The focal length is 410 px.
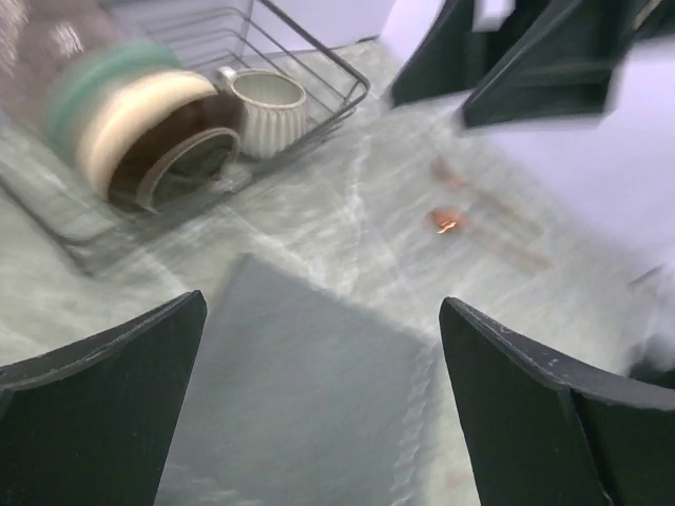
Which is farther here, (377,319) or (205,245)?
(377,319)

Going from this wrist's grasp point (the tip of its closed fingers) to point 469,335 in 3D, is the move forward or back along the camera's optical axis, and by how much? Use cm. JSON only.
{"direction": "back", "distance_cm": 3.4}

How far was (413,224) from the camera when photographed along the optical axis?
1.946ft

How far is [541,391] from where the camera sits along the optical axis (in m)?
0.075

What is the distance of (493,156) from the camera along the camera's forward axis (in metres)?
0.793

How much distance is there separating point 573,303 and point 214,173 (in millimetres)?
570

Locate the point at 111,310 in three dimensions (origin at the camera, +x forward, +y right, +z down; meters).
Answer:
(0.366, -0.201, 0.049)

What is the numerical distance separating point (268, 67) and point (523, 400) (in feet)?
2.201

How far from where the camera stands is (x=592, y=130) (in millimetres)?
701

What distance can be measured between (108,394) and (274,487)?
30.3cm

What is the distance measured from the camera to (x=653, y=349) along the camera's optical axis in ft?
2.199

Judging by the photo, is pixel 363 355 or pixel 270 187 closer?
pixel 363 355

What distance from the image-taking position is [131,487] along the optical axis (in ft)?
0.327

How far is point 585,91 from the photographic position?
0.732 feet

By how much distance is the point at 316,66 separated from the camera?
710 millimetres

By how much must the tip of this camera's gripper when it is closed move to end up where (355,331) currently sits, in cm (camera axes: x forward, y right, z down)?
(30.9, 2.8, 6.6)

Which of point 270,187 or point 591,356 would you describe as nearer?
point 270,187

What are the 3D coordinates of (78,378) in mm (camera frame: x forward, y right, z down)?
(79, -50, 24)

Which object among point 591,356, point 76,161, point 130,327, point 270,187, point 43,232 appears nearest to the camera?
point 130,327

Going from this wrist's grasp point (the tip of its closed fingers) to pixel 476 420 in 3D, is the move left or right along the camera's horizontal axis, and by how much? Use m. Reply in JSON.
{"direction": "right", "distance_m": 0.043}

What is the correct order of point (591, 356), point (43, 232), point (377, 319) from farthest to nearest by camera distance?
point (591, 356) > point (377, 319) > point (43, 232)

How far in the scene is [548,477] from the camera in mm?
72

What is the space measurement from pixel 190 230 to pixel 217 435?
0.210m

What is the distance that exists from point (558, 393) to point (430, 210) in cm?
57.5

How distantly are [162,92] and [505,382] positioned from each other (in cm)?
33.3

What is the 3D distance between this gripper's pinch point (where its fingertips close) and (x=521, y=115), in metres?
0.159

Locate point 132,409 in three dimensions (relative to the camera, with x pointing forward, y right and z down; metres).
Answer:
(0.100, -0.050, 0.038)
